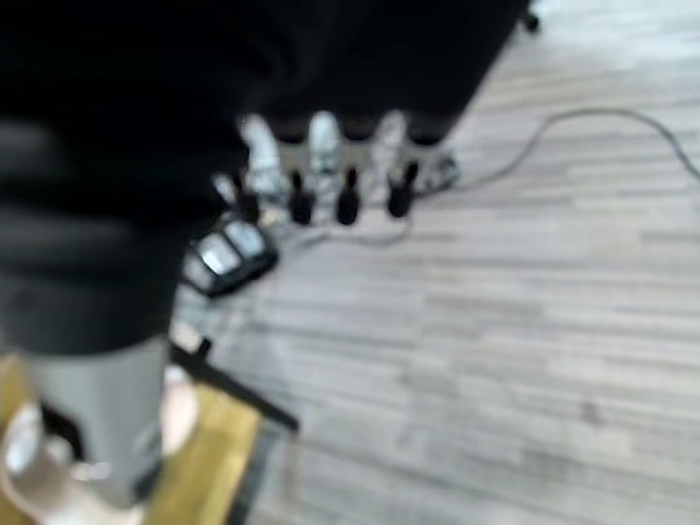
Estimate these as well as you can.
[request] Tell me: the spot at pixel column 302, row 63 or the spot at pixel column 517, row 333, which is nearer the camera?
[reply] the spot at pixel column 302, row 63
[request] what depth is the spot at pixel column 303, row 105 at
Report lengths in centimetres.
[reply] 9.4 cm
[request] Guess how far the spot at pixel column 271, row 252 is from the lens. Report lengths in centimetres.
[reply] 89.9 cm
